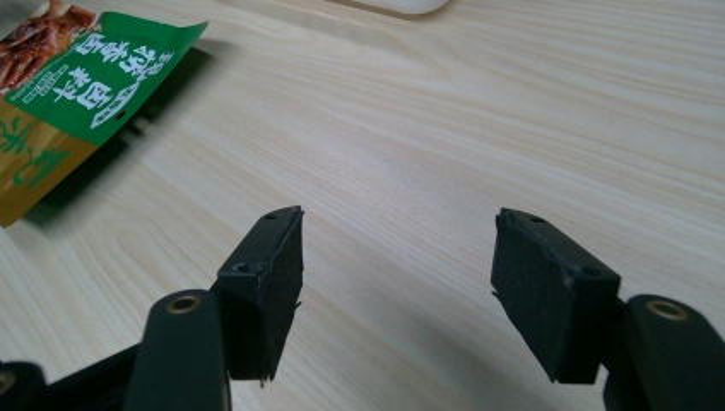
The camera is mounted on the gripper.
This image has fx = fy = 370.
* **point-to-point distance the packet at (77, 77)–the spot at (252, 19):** 126 mm
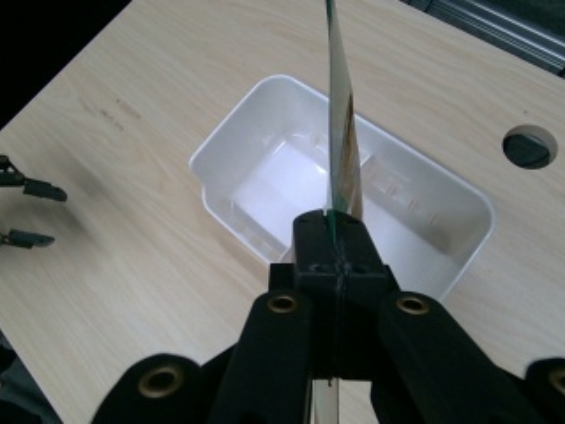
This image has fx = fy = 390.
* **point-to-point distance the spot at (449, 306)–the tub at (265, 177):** 222 mm
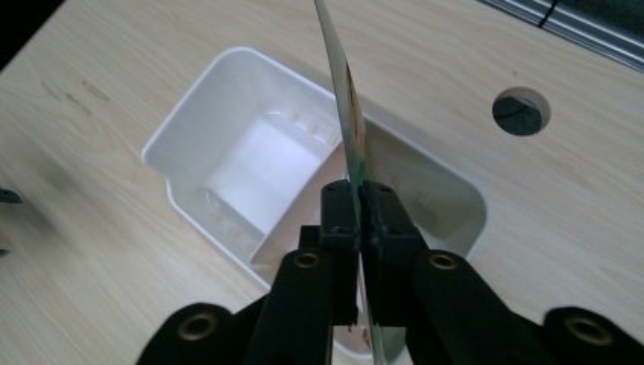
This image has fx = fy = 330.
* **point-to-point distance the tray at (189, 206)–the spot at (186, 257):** 63 mm
